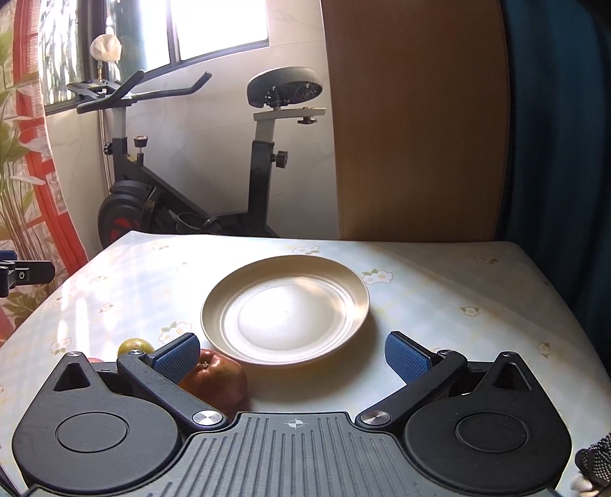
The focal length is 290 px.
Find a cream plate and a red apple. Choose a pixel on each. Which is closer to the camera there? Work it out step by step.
Cream plate: at (285, 309), depth ~ 34.6 cm
Red apple: at (217, 380), depth ~ 21.2 cm
Comparison: 21.2 < 34.6
Closer to the camera: red apple
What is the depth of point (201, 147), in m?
1.091
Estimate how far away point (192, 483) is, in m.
0.037
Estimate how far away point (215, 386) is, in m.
0.211
